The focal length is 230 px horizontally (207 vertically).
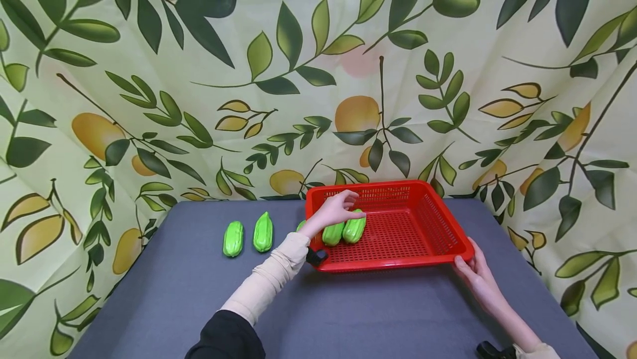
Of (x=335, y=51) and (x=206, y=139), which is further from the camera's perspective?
(x=206, y=139)

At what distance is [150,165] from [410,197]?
747 millimetres

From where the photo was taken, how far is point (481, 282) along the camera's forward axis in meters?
0.421

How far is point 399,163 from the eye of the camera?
0.650 m

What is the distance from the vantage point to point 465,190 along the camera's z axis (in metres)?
0.687

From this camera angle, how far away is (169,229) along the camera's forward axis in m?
0.685

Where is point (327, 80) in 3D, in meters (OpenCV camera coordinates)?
(0.020, -0.223, 0.468)

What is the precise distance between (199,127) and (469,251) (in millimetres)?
670

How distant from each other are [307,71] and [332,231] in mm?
415

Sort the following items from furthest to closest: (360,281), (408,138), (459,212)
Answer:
(459,212) → (408,138) → (360,281)

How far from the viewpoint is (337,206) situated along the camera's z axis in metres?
0.477

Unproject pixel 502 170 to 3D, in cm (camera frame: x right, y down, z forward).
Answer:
(53.0, -2.9, 65.9)

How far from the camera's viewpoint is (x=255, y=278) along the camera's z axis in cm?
37.2

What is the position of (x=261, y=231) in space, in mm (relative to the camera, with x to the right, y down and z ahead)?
(-149, 154, 621)

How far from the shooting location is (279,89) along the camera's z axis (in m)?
0.478

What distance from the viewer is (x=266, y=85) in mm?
474

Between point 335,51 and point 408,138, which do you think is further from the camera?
point 408,138

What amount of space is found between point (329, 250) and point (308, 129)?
13.75 inches

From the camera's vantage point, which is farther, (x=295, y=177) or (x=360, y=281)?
(x=295, y=177)

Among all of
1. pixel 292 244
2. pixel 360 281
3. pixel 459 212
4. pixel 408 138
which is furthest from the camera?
pixel 459 212

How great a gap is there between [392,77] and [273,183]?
1.481 feet

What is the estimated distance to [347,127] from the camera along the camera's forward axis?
1.769ft

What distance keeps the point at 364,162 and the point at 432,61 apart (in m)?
0.288
